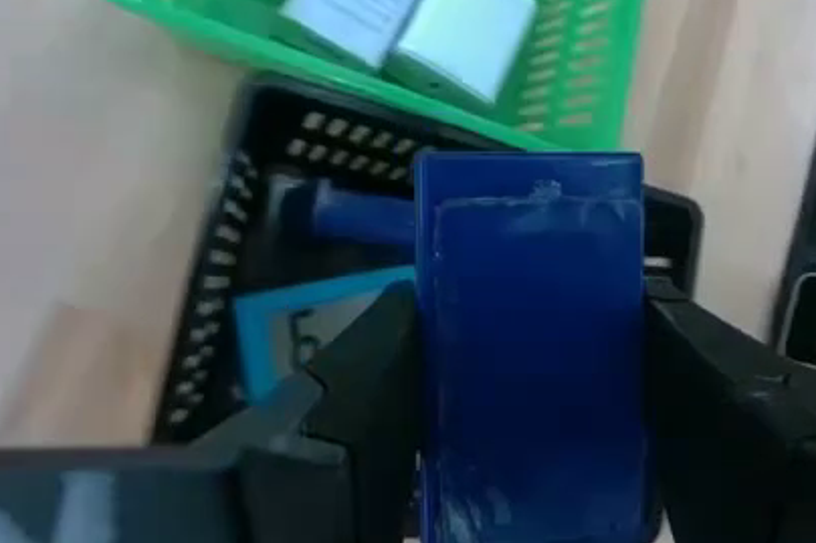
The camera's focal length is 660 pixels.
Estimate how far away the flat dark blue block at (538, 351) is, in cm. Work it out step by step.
Actual span ≈ 3.1 cm
Edge pixels: (426, 354), (644, 350)
Span in pixels = √((644 - 426)² + (354 - 350)²) = 218 px
Depth = focal length · actual span / span in pixels = 660 · 3.1 / 218 = 9.4 cm
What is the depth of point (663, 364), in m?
0.085
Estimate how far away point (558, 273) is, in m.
0.089
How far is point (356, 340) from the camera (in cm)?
8.1
